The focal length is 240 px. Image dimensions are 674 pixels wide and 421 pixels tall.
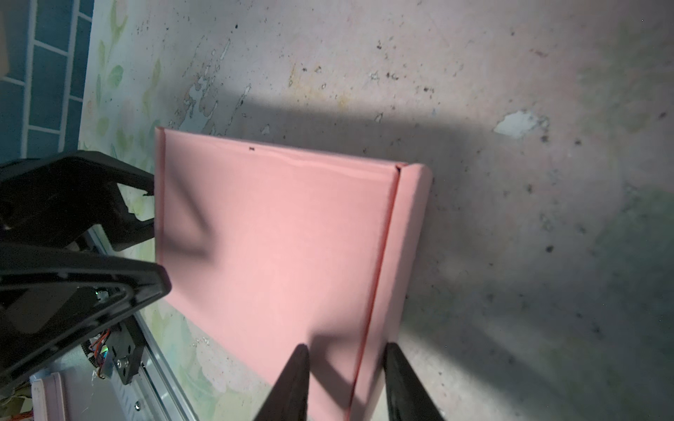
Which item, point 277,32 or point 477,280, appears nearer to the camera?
point 477,280

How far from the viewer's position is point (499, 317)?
4.00 inches

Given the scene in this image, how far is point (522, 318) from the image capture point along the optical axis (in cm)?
9.8

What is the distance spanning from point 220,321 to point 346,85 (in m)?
0.141

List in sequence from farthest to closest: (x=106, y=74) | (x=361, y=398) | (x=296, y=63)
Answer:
(x=106, y=74)
(x=296, y=63)
(x=361, y=398)

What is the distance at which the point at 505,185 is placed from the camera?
0.327 ft

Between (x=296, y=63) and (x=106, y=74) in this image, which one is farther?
(x=106, y=74)

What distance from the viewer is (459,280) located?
0.109 m

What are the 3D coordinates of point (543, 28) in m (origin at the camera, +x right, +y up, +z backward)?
(0.078, 0.070, -0.093)

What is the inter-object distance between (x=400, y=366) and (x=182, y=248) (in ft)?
0.440

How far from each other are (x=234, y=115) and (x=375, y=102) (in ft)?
0.400

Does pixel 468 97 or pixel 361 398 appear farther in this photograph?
pixel 468 97

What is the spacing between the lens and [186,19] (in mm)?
221

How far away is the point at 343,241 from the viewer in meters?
0.087

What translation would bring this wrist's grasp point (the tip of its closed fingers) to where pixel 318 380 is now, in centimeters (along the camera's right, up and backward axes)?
(-0.9, -0.9, 0.0)

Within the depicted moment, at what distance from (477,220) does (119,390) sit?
469 mm

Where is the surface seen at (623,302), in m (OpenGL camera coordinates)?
(0.098, -0.027, -0.083)

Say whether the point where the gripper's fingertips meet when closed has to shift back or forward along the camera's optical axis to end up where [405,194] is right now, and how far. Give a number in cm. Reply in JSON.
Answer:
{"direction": "back", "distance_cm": 1.9}

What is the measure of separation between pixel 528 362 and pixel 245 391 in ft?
0.633

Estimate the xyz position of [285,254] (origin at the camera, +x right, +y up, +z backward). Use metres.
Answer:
(-0.024, -0.014, -0.101)

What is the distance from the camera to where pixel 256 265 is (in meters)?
0.111

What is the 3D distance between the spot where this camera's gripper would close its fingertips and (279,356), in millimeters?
30

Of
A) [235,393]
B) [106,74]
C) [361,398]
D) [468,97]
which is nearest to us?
[361,398]

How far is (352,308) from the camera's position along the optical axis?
86 mm

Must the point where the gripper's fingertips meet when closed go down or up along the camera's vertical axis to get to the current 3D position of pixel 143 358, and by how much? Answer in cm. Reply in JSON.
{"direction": "down", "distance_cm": 10.5}

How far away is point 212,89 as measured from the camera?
203mm

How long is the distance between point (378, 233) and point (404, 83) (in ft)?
0.270
